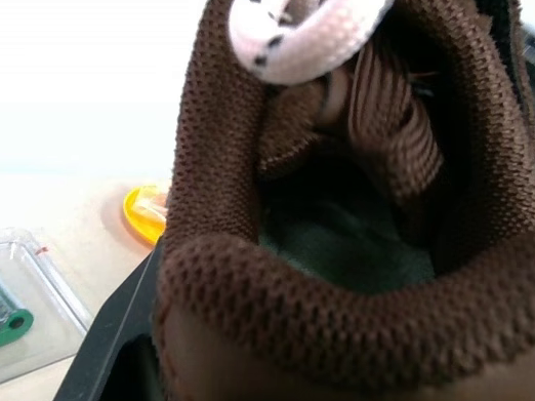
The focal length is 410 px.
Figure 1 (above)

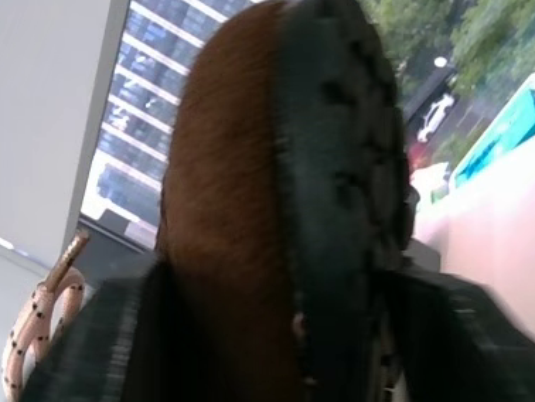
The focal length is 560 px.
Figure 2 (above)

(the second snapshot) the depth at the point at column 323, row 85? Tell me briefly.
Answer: 8.6 cm.
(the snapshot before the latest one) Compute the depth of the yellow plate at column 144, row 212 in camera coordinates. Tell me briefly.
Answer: About 51.5 cm from the camera.
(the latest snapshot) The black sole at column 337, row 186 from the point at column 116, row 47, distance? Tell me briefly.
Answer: 111.0 cm
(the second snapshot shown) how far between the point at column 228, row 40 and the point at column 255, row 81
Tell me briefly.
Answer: Somewhere around 1.1 cm.
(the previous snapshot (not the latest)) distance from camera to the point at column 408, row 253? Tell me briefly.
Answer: Roughly 8.2 cm.
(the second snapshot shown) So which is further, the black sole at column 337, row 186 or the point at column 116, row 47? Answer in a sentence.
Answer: I think the point at column 116, row 47.
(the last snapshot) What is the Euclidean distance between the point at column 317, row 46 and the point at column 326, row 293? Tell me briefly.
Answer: roughly 3.8 cm
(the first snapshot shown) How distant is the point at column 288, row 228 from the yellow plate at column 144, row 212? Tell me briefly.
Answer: Somewhere around 46.5 cm.
